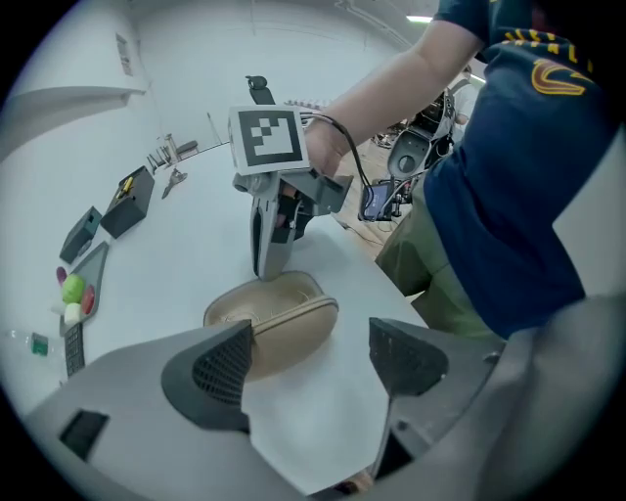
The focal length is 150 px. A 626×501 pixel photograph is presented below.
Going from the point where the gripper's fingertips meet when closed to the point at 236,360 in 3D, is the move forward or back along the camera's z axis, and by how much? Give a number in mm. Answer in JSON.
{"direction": "back", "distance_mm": 51}

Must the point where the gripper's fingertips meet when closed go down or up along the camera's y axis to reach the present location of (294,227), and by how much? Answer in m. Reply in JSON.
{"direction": "up", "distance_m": 0.077}

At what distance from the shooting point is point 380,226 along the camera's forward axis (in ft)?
4.263

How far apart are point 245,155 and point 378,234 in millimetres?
1345

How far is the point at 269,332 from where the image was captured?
0.327 feet

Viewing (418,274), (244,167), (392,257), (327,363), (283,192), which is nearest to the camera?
(244,167)

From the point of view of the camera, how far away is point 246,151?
99 mm

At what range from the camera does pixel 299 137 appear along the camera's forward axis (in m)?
0.113

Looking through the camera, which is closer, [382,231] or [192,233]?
[192,233]

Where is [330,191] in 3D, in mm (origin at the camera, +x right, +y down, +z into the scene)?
(21, -72, 175)

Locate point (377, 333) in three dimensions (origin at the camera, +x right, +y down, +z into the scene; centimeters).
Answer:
(3.9, 5.1, 7.8)

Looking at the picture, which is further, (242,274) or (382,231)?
(382,231)

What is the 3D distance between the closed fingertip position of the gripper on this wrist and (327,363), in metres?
0.109

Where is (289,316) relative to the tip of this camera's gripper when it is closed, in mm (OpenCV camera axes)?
(-26, -2, -5)

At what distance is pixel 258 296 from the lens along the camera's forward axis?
168mm

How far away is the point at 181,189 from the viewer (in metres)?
0.343

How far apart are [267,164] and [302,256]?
0.160 metres

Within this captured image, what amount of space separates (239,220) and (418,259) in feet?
1.315

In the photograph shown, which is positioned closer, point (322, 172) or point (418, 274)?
point (322, 172)

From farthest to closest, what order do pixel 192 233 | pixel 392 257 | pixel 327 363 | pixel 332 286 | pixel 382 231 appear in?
pixel 382 231 > pixel 392 257 > pixel 192 233 > pixel 332 286 > pixel 327 363

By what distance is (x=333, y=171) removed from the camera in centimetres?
17.9

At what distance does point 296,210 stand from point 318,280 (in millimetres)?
115

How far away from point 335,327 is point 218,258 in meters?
0.222

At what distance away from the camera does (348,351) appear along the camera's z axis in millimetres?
171

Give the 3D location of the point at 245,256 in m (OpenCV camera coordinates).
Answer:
(-0.116, 0.013, 0.239)

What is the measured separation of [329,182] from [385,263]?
1.066 ft

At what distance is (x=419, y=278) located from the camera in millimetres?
315
